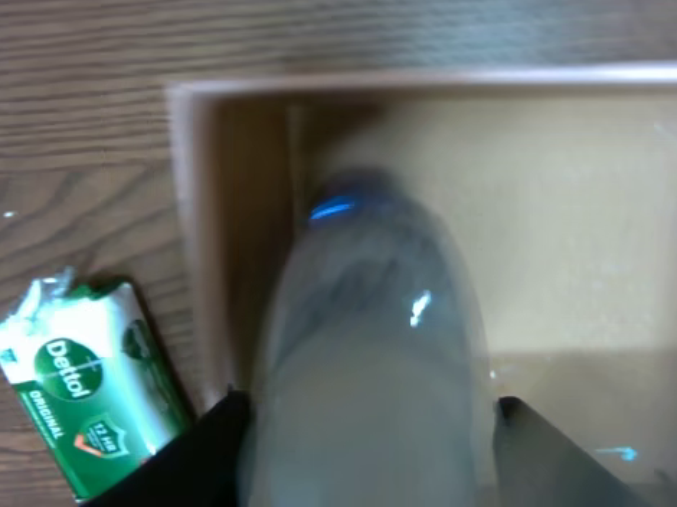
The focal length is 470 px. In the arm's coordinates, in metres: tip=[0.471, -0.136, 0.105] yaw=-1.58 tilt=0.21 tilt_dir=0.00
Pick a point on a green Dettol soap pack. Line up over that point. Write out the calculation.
Green Dettol soap pack: pixel (88, 385)
Spot straight below the gripper: (378, 265)
Offset right in the picture ≈ -0.117 m
Offset up in the picture ≈ -0.046 m
Picture right, in the arm's axes = (cos(yaw), sin(yaw)) = (cos(-1.58), sin(-1.58)) = (-0.009, -1.000)
Picture up, in the arm's axes = (-sin(yaw), cos(yaw)) = (1.000, -0.009)
Move = offset right × picture right + offset up × picture up = -0.117 × (-0.009, -1.000) + (-0.046) × (1.000, -0.009) = (-0.045, 0.117) m
Target = tip + move = (0.471, -0.136) + (-0.045, 0.117) = (0.426, -0.019) m
Length of the move = √((-0.045)² + 0.117²) = 0.125 m
Lined up before the move (within 0.02 m)? 0.125 ≥ 0.02, so no
